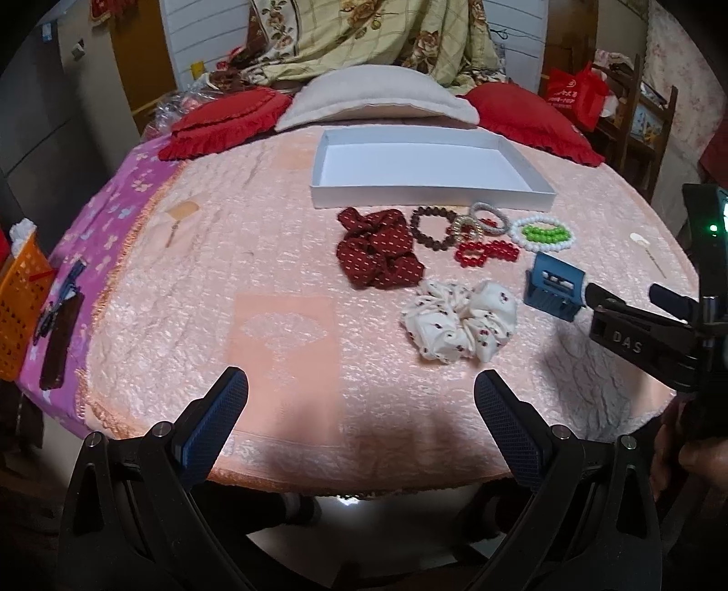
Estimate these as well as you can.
Question: In this picture, how far from the camera is point 425,455? Answer in a sentence.
Answer: Point 425,455 sits 0.170 m from the camera.

Question: Tell me the distance from the camera to point 321,479. Answer in a sentence.
Answer: From the lens, point 321,479 is about 0.164 m away.

Question: Taking depth into account, what's the distance between point 274,485 and point 321,479? Answer in a sentence.
Answer: The estimated distance from point 321,479 to point 274,485 is 0.037 m.

Question: Say which is nearer to the lens: point 149,212 or point 274,485. Answer in a sentence.
Answer: Between point 274,485 and point 149,212, the nearer to the camera turns out to be point 274,485.

Question: How far does the camera sit from point 159,244? Answer in a sentence.
Answer: The distance from the camera to point 159,244 is 0.322 m.

